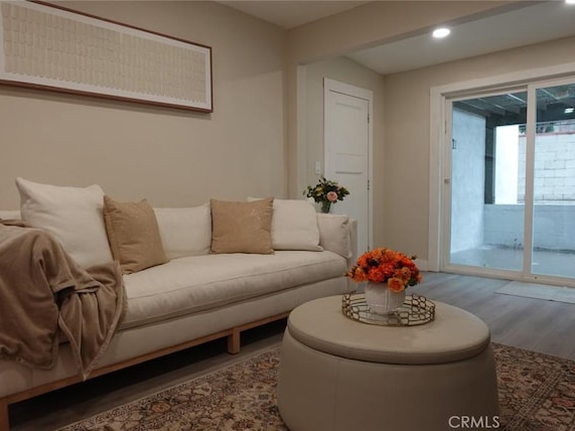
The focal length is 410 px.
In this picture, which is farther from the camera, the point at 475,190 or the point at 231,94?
the point at 475,190

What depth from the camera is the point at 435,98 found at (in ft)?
15.4

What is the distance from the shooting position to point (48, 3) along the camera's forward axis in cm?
237

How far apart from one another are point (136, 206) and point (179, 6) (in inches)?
66.4

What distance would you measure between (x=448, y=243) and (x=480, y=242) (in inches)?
13.4

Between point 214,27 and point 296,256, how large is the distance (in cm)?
201

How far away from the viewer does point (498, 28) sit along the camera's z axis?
366 centimetres

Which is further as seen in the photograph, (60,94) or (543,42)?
(543,42)

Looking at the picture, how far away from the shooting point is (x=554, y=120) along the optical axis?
4.10 metres

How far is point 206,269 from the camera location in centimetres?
229

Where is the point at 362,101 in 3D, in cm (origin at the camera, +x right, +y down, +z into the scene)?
(87, -134, 476)

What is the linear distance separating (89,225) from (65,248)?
7.1 inches

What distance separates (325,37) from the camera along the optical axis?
3.61 m

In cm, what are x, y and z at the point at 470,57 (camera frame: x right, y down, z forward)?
(198, -170, 443)

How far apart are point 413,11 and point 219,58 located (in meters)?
1.55

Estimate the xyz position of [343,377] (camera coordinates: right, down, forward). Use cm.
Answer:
(19, 54, 135)

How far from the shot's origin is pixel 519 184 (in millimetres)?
4327

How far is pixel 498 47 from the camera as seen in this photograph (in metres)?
4.14

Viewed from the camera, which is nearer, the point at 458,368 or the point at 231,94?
the point at 458,368

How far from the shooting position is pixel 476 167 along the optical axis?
15.3 ft

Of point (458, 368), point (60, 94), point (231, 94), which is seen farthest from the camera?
point (231, 94)

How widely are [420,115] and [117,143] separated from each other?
3.52 meters

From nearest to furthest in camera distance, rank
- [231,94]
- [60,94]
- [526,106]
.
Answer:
1. [60,94]
2. [231,94]
3. [526,106]
